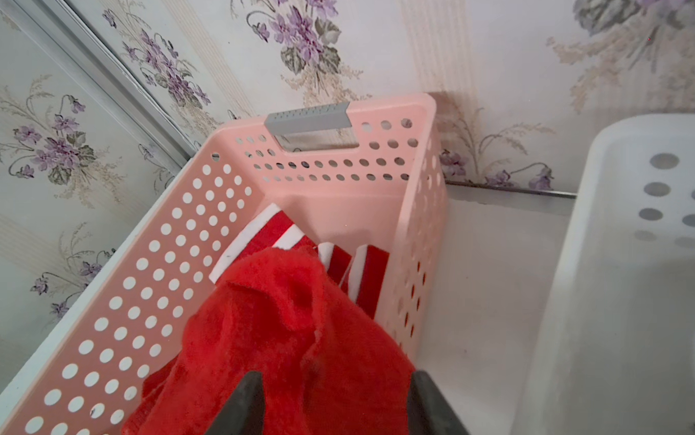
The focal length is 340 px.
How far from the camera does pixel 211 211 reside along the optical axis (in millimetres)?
305

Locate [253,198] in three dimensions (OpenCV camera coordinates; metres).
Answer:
(-0.096, -0.019, 0.345)

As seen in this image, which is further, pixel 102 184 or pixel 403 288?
pixel 102 184

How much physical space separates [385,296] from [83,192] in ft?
1.58

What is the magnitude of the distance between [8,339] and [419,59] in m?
0.56

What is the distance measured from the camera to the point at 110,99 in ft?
1.44

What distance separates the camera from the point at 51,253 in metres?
0.43

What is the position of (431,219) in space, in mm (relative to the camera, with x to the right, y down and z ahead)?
(50, 0, 211)

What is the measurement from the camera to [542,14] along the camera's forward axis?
0.18 meters

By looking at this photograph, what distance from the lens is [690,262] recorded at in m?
0.17

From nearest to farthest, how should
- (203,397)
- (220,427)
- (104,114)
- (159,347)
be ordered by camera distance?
1. (220,427)
2. (203,397)
3. (159,347)
4. (104,114)

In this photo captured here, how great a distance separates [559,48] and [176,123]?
473 millimetres

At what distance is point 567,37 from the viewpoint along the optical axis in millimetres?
183

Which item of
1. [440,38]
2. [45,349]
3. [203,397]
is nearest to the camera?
[203,397]

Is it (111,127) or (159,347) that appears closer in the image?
(159,347)

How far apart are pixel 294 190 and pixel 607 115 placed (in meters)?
0.24

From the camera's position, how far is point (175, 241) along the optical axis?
27.8cm

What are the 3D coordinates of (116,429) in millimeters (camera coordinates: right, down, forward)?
(-167, 141, 247)

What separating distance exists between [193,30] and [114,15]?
0.12m

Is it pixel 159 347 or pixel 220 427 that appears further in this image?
pixel 159 347

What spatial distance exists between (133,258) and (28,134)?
291mm

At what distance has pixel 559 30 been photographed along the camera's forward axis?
0.600 feet

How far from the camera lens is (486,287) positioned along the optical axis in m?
0.22
